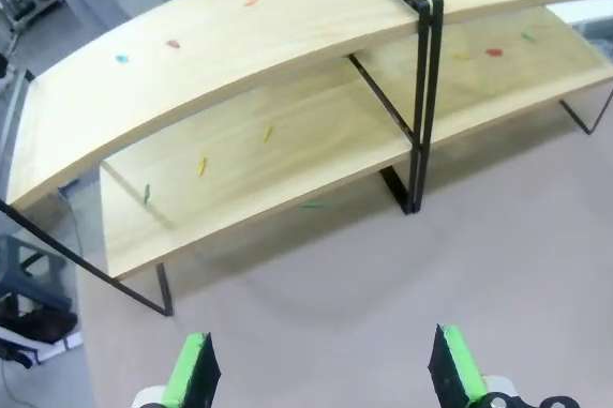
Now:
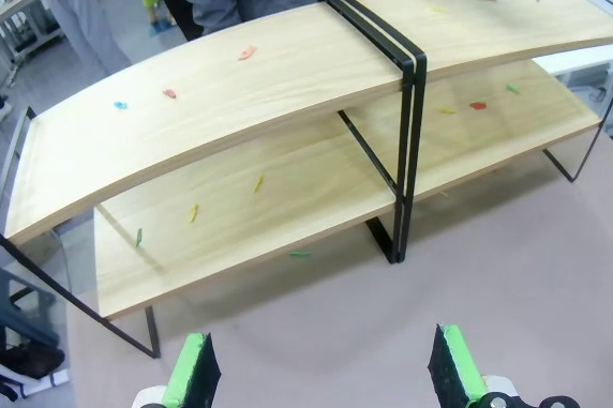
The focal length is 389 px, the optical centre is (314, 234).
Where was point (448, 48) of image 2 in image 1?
out of view
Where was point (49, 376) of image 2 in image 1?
[63, 340]
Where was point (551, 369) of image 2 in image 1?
[568, 326]
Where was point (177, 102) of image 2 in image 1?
[180, 52]
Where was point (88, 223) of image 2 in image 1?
[96, 183]
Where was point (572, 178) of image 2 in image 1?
[589, 130]
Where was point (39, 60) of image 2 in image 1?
[39, 27]
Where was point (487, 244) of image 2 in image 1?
[503, 195]
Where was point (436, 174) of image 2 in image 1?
[453, 121]
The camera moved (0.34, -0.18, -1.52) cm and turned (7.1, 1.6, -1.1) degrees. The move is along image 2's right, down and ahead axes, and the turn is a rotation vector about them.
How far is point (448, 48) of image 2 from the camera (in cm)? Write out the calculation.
In image 1: out of view, so can't triangulate
Depth ≈ 33.9 cm
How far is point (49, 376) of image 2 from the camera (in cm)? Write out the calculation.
In image 1: (63, 340)
Lens distortion: too large to triangulate
Depth ≈ 135.5 cm
